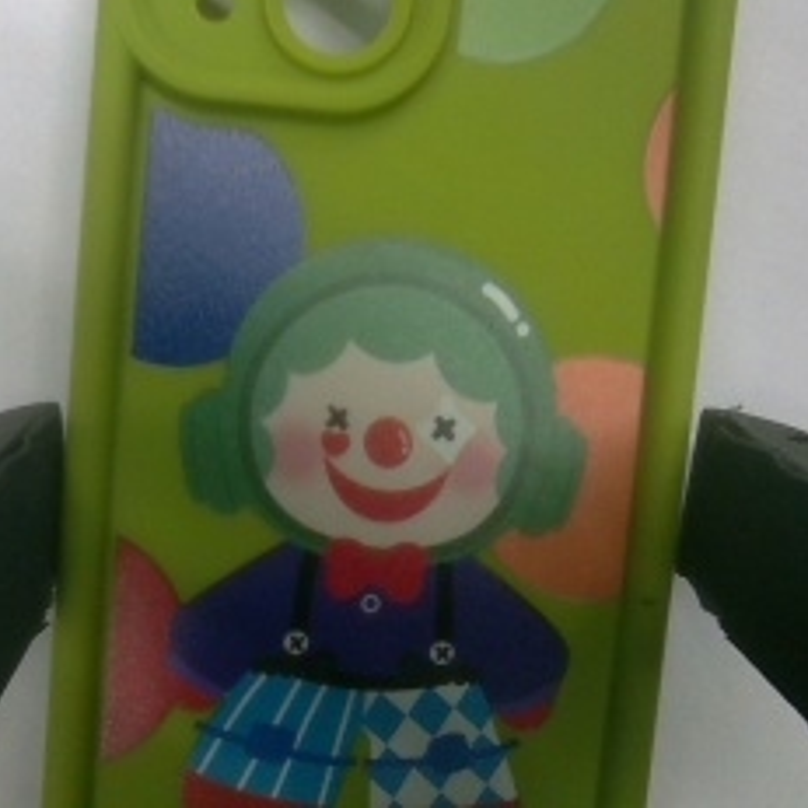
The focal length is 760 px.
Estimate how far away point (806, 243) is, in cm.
10.6
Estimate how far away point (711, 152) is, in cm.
8.3
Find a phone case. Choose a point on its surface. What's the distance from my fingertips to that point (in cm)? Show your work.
Where the fingertips would meet: pixel (363, 432), depth ≈ 11.2 cm
Phone case: pixel (400, 208), depth ≈ 8.2 cm
Ahead = object depth - fingertip depth = 8.2 - 11.2 = -3.0 cm
Right of the fingertips ≈ 0.2 cm
Down from the fingertips ≈ -2.6 cm
Total distance = sqrt(ahead^2 + right^2 + down^2) = sqrt((-3.0)^2 + 0.2^2 + (-2.6)^2) = 4.0 cm
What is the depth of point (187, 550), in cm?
8.5
